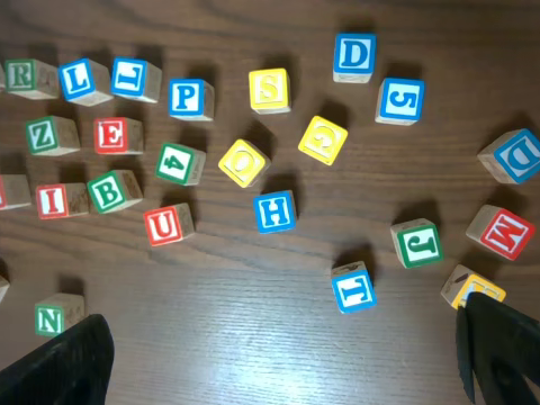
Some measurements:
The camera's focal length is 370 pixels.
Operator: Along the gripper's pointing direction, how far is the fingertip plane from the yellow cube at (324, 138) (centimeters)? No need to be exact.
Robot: 21 centimeters
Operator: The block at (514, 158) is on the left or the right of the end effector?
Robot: Right
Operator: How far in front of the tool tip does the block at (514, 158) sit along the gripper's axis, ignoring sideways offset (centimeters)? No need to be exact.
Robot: 19 centimeters
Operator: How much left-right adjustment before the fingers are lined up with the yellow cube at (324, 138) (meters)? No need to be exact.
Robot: Right by 0.04 meters
